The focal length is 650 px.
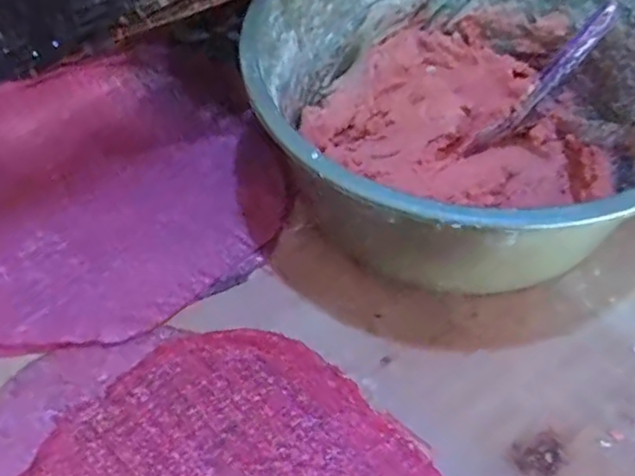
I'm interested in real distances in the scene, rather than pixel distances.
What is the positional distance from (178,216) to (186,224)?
0.015 m

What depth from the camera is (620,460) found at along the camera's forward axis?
20.96 inches

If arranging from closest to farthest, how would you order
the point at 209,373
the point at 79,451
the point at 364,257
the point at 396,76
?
1. the point at 79,451
2. the point at 209,373
3. the point at 364,257
4. the point at 396,76

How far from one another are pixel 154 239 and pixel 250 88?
7.74 inches

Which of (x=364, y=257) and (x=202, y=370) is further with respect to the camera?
(x=364, y=257)

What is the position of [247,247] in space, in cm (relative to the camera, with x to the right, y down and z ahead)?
(-7.2, 1.1, 64.7)

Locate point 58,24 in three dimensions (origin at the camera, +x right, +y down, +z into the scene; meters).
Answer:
(-0.349, -0.283, 0.862)

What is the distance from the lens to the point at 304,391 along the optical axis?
0.553 meters

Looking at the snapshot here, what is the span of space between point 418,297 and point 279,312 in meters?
0.132

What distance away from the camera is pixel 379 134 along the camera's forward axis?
0.712 m

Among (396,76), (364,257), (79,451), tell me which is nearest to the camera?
(79,451)

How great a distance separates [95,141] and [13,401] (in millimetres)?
297

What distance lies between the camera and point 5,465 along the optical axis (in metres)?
0.496

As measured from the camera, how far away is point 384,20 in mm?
761

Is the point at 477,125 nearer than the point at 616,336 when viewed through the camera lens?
No

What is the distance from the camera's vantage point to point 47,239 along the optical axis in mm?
633

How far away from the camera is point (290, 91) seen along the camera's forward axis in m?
0.700

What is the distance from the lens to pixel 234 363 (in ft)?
1.859

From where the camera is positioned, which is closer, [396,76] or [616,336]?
[616,336]

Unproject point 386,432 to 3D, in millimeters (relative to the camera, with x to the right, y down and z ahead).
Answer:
(56, 162, 533)

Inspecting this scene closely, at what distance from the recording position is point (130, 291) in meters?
0.602

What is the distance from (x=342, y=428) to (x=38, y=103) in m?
0.457

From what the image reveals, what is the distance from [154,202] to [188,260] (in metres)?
0.085
